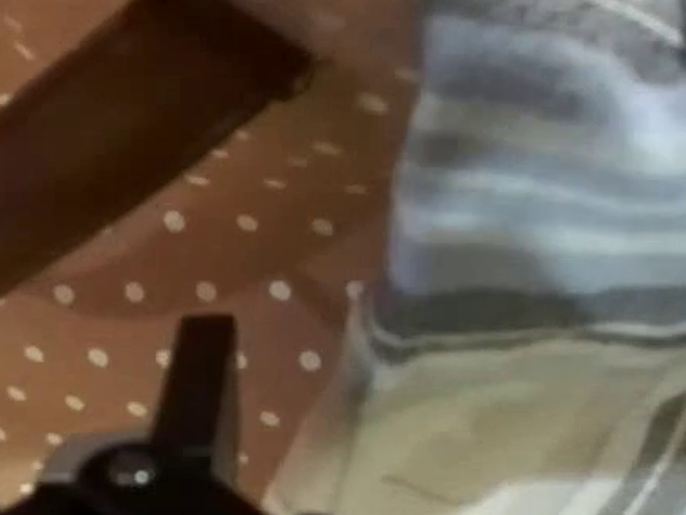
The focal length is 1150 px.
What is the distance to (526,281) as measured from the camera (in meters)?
0.12

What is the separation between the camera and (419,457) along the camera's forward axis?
0.501 feet

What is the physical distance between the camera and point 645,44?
11.7 cm

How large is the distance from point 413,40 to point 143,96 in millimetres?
32

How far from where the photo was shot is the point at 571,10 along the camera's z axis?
114 mm

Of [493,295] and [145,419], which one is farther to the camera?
[145,419]

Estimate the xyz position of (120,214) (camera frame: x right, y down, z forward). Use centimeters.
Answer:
(-2.7, -0.5, 13.9)

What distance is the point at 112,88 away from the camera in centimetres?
12.8

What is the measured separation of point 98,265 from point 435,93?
0.14m

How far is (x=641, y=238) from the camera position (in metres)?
0.12

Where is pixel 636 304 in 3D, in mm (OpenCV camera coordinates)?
(32, 5, 125)

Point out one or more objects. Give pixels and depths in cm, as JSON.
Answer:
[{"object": "shirt", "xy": [649, 163], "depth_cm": 11.6}]

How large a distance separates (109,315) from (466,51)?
15.3 cm

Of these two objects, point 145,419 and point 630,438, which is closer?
point 630,438

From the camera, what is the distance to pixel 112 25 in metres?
0.13

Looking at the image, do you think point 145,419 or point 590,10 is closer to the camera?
point 590,10

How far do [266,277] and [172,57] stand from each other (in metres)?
0.11

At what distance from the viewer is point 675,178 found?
4.57 inches
